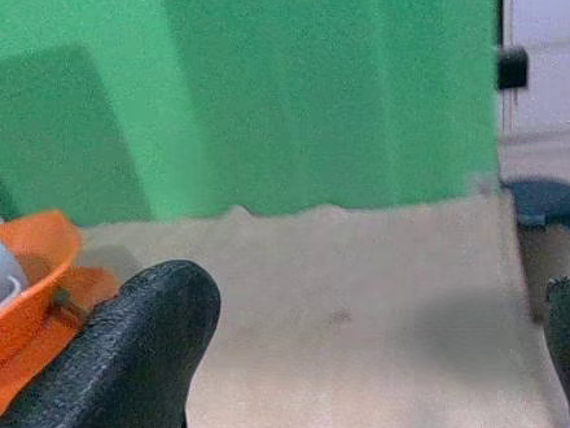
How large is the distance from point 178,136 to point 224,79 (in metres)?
0.07

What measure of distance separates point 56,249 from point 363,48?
0.28 meters

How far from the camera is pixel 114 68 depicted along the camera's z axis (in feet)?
1.58

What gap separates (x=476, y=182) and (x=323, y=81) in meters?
0.15

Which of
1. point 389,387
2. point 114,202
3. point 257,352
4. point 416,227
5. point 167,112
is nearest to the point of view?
point 389,387

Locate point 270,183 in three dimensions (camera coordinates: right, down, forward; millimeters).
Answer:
(-13, -27, 481)

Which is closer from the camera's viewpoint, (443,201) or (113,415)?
(113,415)

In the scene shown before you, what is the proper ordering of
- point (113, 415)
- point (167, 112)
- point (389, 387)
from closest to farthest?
point (113, 415)
point (389, 387)
point (167, 112)

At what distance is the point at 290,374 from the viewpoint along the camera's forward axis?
11.96 inches

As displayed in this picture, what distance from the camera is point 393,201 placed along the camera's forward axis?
45.1cm

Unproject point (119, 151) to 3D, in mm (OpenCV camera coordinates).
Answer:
(-155, -59, 519)

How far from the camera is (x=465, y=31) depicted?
372 millimetres

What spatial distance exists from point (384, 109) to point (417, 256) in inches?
4.70

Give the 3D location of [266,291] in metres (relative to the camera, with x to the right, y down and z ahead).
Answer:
(-0.013, 0.057, 0.390)

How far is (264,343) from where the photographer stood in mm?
335

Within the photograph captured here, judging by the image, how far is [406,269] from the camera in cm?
37.4

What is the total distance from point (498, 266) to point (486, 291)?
29 mm

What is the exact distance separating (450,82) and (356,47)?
2.96 inches

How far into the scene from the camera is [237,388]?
30.4 centimetres

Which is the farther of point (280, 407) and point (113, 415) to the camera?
point (280, 407)

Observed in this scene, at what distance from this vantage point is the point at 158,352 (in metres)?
0.08

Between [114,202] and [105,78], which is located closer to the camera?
[105,78]

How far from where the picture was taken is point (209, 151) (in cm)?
48.6
